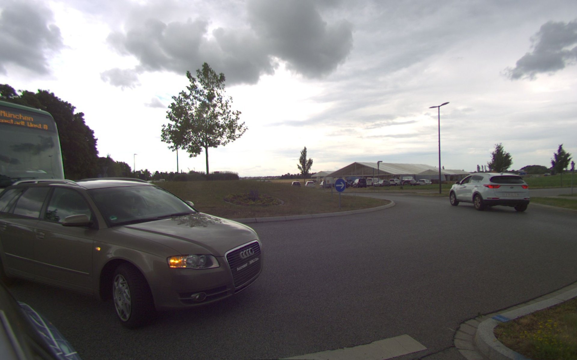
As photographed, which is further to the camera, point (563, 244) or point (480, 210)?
point (480, 210)

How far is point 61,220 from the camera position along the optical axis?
3922 mm

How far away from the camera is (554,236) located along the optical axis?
7.00m

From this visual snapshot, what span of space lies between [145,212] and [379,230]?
230 inches

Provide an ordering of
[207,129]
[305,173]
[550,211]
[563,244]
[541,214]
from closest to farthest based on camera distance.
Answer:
[563,244] → [541,214] → [550,211] → [207,129] → [305,173]

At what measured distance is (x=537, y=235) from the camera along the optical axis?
279 inches

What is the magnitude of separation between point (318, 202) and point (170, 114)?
1171 cm

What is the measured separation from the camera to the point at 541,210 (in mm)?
13440

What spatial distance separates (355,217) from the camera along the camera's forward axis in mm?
10412

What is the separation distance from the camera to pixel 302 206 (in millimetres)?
12756

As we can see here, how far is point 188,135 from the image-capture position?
20.5m

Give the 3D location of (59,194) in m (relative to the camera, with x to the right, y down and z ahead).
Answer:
(-2.93, 0.19, 3.91)

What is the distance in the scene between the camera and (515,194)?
11.7 metres

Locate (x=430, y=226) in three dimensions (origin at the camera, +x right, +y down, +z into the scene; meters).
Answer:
(4.16, 1.32, 8.54)

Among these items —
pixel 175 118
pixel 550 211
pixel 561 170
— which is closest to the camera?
pixel 550 211

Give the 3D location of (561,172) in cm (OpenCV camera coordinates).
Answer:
(4089, -86, 4424)

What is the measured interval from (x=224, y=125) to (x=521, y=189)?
15747 millimetres

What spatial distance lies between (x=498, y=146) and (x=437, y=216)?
38052 millimetres

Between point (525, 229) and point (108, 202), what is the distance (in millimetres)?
9821

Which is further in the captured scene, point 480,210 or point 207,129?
point 207,129

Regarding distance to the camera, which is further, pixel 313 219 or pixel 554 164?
pixel 554 164

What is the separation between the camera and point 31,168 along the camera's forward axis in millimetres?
7556

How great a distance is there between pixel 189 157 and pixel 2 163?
1144 centimetres
